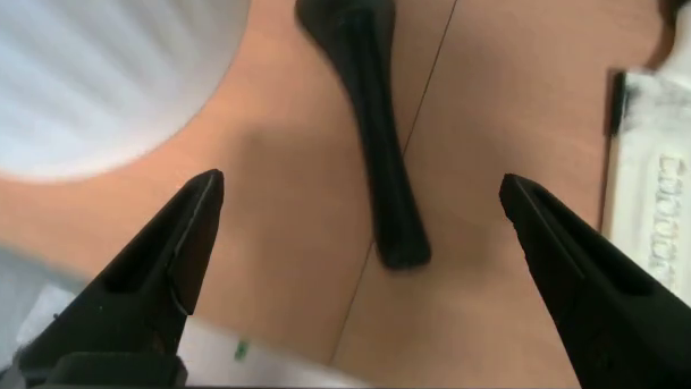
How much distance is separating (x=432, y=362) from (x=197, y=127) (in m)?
0.171

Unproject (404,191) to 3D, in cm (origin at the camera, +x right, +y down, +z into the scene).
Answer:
(2.9, -0.2, 18.4)

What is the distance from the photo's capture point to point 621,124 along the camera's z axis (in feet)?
0.656

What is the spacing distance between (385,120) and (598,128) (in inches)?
4.80

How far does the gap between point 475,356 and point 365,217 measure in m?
0.088

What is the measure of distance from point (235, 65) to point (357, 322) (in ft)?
0.500

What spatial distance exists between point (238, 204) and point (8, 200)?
0.399ft

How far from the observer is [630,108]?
202mm

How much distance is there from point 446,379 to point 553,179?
0.388 feet

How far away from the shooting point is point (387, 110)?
0.185m

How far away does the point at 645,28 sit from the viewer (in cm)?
21.9

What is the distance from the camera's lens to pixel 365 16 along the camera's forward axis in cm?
18.5

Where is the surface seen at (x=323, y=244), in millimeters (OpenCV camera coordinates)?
(-11, 26, 191)

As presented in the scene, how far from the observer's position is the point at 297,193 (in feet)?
0.638

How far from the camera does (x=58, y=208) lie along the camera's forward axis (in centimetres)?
18.9

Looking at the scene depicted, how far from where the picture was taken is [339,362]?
185mm

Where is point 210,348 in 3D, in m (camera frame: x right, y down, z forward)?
(-0.068, 0.078, 0.186)

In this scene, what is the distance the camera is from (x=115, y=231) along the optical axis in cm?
18.8
